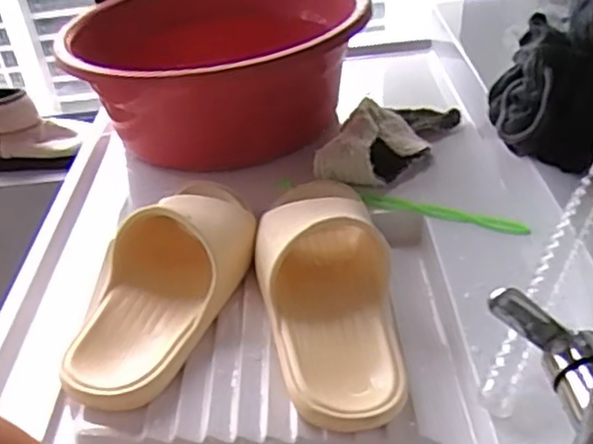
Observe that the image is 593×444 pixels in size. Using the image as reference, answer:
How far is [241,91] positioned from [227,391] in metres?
0.294

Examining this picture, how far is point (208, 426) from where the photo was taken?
43.8 centimetres

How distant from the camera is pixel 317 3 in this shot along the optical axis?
82.2 centimetres

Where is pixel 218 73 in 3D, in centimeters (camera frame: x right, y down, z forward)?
(-7.2, -13.6, 60.0)

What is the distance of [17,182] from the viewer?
1.112 m

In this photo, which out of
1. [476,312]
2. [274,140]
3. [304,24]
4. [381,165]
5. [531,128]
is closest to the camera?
[476,312]

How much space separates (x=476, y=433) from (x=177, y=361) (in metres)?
0.215

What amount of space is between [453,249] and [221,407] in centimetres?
24.5

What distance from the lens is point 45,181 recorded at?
3.610ft

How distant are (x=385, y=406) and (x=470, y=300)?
0.415 feet

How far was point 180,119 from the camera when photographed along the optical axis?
663mm

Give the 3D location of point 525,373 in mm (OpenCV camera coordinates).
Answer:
(151, 101, 432)

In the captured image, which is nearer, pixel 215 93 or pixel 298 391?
pixel 298 391

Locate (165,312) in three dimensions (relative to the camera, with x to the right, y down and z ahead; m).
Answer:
(-0.105, 0.073, 0.510)

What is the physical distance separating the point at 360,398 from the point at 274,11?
56.6 centimetres

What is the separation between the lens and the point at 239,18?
84.2cm

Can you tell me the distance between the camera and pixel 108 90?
0.657 m

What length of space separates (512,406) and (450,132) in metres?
0.382

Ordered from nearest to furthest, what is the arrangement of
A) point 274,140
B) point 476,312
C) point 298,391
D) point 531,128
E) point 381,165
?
point 298,391 → point 476,312 → point 531,128 → point 381,165 → point 274,140

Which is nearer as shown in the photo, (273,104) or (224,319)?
(224,319)

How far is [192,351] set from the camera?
0.488 metres

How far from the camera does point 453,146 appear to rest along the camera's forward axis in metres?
0.720

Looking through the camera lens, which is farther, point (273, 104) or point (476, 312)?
point (273, 104)
